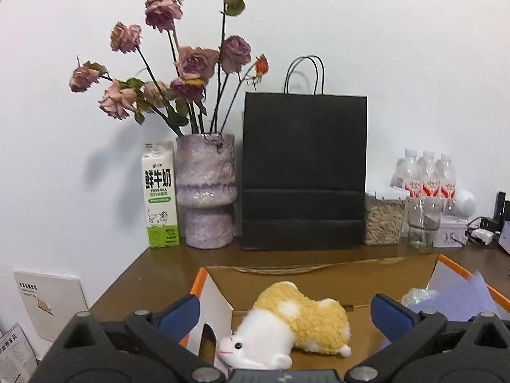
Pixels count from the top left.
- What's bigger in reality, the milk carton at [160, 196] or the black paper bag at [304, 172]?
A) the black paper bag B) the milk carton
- A) the black paper bag
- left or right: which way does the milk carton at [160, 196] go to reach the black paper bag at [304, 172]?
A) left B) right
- B) right
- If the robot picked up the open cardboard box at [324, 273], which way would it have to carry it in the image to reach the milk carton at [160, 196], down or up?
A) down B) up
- B) up
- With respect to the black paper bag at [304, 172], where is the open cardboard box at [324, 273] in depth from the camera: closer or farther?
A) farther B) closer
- B) closer
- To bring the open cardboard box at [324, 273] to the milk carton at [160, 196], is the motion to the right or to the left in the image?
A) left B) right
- A) left
